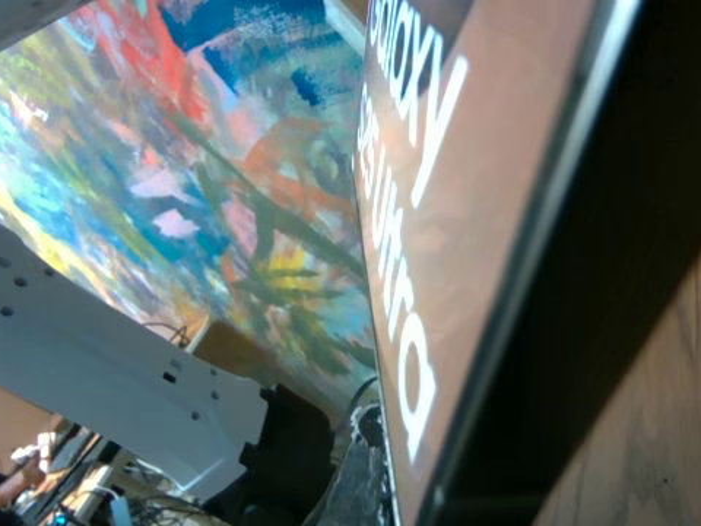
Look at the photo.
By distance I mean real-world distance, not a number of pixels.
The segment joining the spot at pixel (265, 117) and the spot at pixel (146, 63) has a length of 0.24 m.
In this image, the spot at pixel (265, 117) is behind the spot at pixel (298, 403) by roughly 0.56 m.
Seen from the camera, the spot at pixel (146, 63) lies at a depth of 0.91 m.
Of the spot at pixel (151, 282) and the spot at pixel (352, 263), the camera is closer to the spot at pixel (352, 263).
